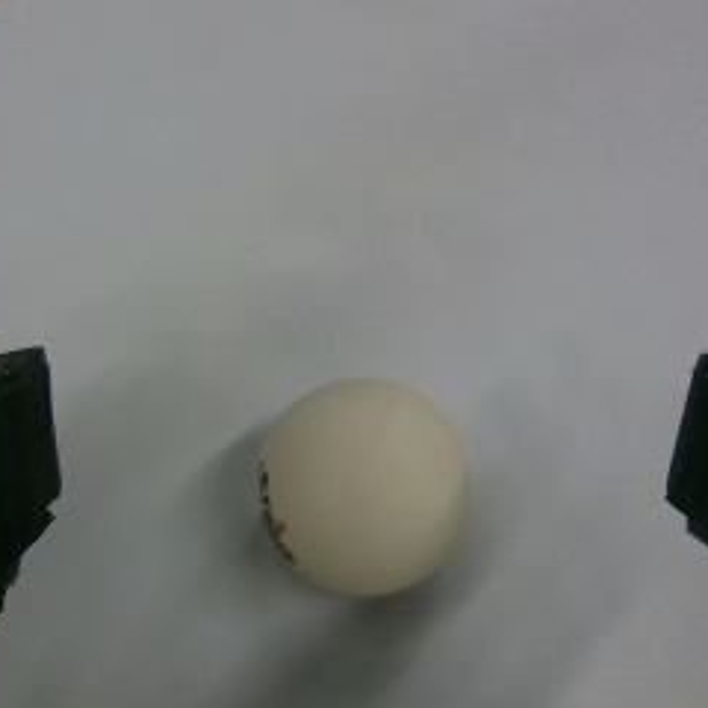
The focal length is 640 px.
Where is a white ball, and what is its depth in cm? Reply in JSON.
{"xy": [361, 458], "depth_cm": 10.4}
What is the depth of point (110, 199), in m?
0.176
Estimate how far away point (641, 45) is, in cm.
23.6
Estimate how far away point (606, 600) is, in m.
0.130
